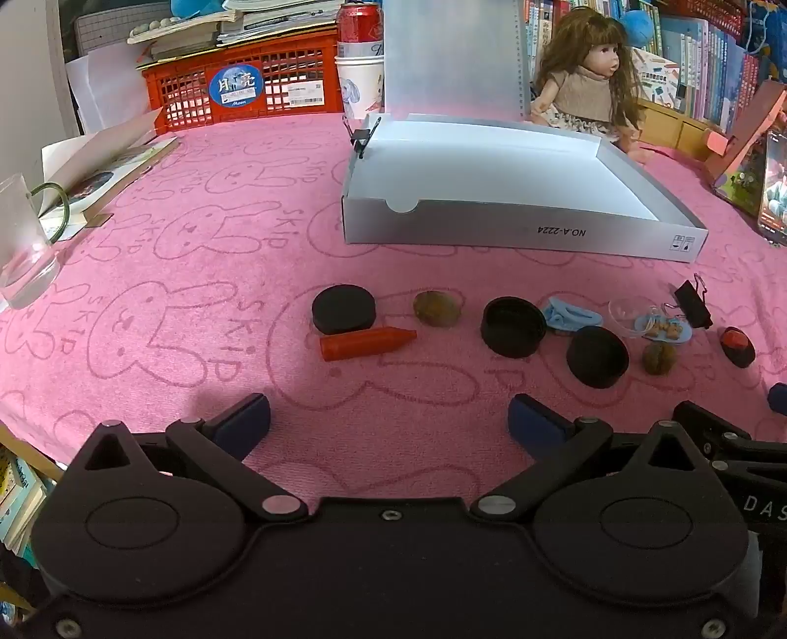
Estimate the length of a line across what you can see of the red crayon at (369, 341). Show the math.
Physical size ≈ 4.7 cm
Edges: (320, 350), (416, 334)
Size in pixels = √((416 − 320)² + (350 − 334)²) = 97 px
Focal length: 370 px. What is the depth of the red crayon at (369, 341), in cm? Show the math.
Depth = focal length × physical size ÷ size in pixels = 370 × 4.7 ÷ 97 = 17.9 cm
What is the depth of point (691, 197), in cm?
36.3
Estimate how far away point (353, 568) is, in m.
0.045
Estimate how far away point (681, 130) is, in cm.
47.2
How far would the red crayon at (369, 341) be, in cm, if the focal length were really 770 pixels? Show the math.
Depth = focal length × physical size ÷ size in pixels = 770 × 4.7 ÷ 97 = 37.3 cm
